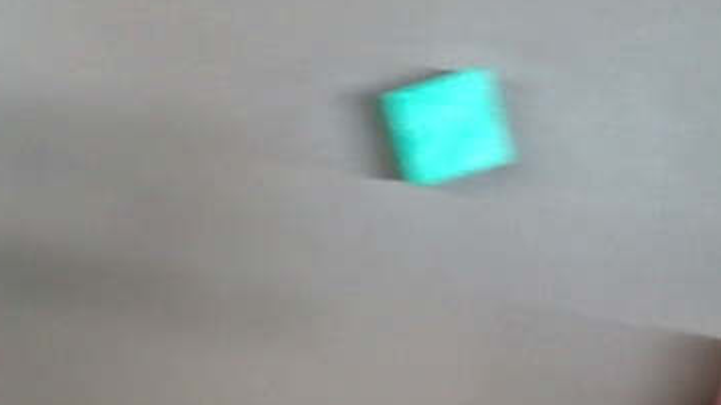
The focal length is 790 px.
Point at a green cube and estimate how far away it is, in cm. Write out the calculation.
Pixel: (444, 126)
Endpoints: (434, 77), (463, 176)
Size in pixels = sqrt((463 - 434)^2 + (176 - 77)^2) = 103 px
Physical size ≈ 5.1 cm
Depth = focal length * physical size / size in pixels = 790 * 5.1 / 103 = 39.1 cm
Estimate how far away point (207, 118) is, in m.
0.44
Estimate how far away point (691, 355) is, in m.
0.47
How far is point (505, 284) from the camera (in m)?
0.46
